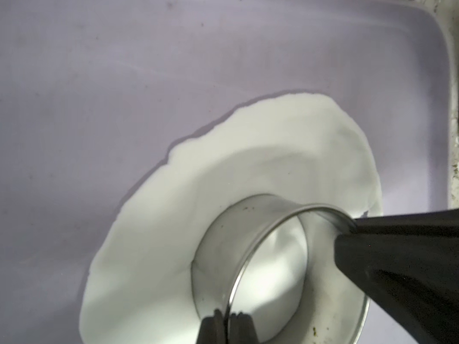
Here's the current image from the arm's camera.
Q: displacement to the dough at (289, 148), fingertip origin, gripper axes
A rough figure will do.
A: right 1in / up 1in / forward 3in
